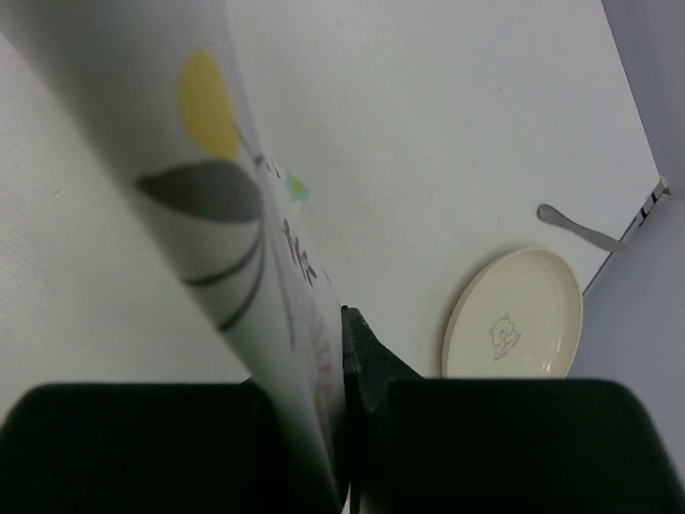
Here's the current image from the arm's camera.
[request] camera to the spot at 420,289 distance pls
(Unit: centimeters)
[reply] 38.0 cm
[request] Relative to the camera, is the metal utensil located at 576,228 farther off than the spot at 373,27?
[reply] yes
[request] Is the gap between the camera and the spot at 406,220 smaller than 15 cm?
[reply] no
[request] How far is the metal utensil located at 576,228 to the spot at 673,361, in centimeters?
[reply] 17.8 cm
